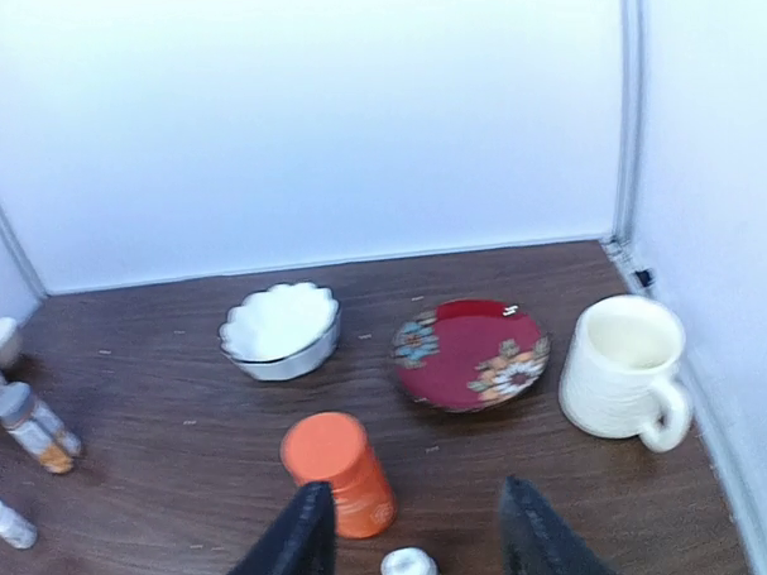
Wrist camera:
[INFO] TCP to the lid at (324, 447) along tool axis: 12.1 cm
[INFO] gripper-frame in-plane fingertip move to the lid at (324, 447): left by 5.6 cm and down by 11.4 cm
